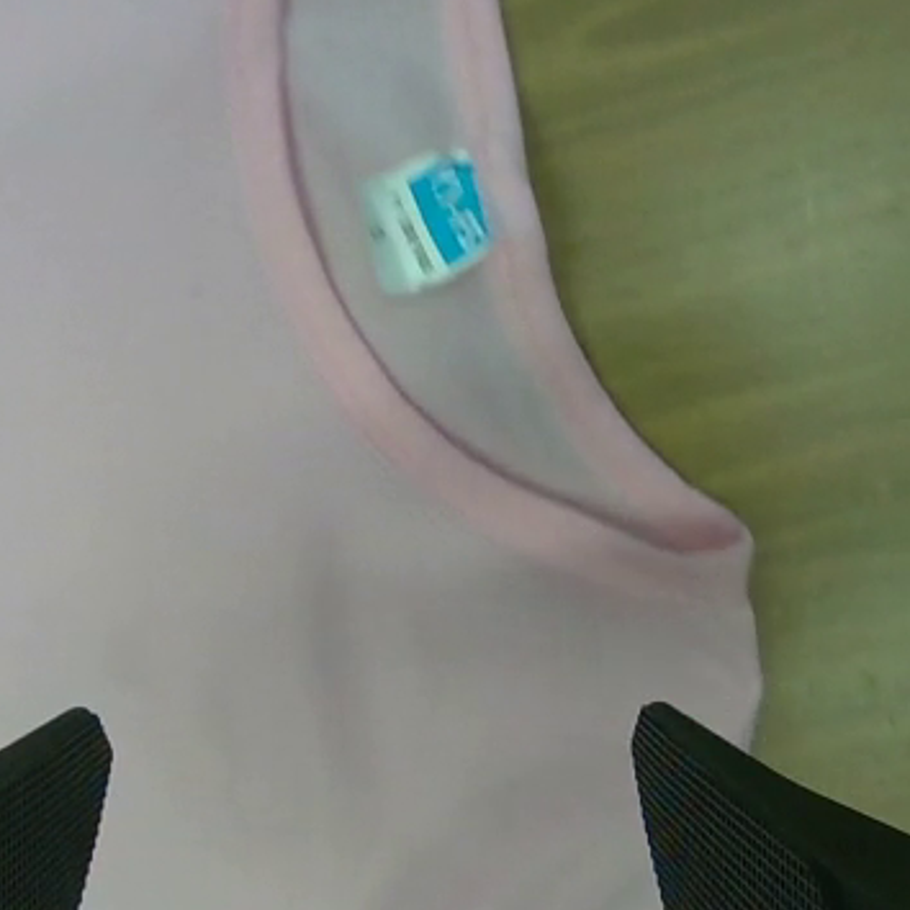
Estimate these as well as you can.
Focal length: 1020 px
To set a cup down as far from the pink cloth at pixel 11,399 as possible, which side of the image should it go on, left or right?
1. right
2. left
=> 1
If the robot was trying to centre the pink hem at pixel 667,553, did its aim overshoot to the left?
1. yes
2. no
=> 1
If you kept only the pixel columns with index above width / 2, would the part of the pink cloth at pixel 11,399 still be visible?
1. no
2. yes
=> 1
